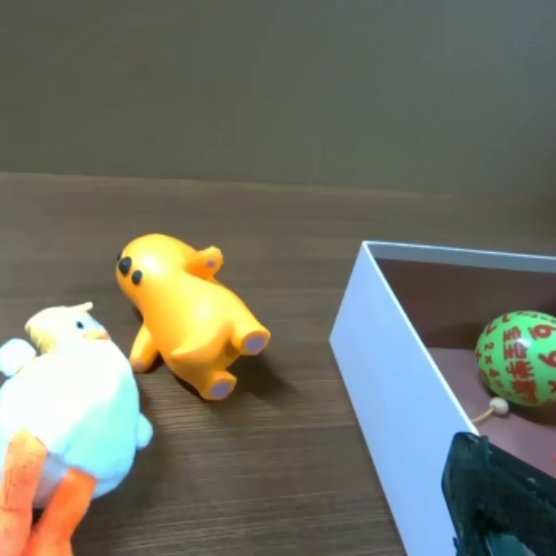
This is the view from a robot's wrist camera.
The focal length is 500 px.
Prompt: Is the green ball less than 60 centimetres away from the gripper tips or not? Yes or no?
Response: Yes.

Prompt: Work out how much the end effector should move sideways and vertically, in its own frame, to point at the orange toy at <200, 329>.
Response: 0.4 centimetres left, 9.0 centimetres down.

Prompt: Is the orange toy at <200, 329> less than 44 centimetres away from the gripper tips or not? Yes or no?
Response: Yes.

